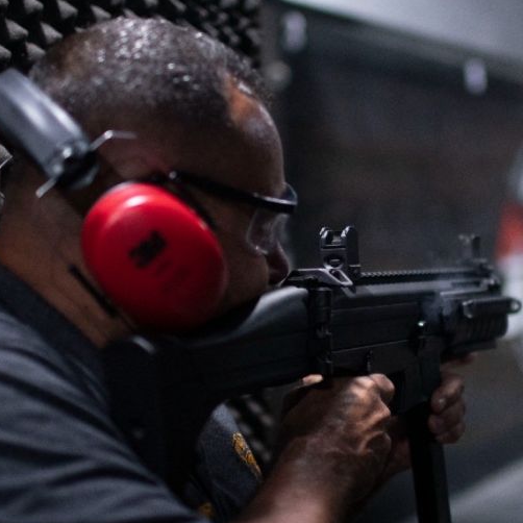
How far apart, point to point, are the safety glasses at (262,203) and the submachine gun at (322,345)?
about 18.6 cm

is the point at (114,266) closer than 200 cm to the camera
yes

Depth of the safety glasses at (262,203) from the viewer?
about 117.7 cm

